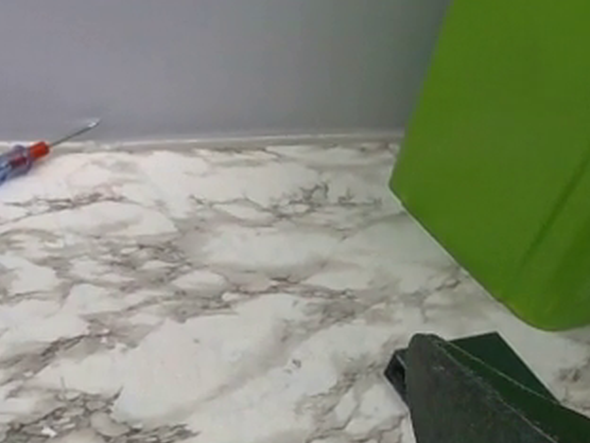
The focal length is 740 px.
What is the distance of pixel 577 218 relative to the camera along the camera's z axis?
1.939 ft

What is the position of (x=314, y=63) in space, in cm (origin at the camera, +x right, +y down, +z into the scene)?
(1.9, -16.4, 78.9)

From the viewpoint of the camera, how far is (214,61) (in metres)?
0.732

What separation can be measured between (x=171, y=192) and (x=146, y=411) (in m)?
0.254

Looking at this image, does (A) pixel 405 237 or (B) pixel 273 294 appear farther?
(A) pixel 405 237

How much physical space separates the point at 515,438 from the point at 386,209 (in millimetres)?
652

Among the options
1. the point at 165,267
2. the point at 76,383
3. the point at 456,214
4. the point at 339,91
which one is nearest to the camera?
the point at 76,383

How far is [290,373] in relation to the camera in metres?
0.527

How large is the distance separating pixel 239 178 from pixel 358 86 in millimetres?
201

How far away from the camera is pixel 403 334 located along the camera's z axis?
1.961 feet

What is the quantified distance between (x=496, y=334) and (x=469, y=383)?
1.620ft

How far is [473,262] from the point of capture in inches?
27.08

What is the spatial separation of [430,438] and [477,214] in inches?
22.02

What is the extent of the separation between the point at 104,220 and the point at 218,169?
0.149 m

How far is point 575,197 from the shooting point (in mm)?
588

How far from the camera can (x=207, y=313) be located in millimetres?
553

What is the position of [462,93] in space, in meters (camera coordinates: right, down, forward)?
(0.145, -0.111, 0.673)

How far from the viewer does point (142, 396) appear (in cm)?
47.2

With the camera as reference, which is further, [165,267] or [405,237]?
[405,237]

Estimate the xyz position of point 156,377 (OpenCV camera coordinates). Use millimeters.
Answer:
(-94, 105, 488)

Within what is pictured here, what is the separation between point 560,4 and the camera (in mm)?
574

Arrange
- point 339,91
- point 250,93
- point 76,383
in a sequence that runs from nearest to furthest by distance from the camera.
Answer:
1. point 76,383
2. point 250,93
3. point 339,91

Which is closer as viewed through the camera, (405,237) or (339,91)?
(405,237)
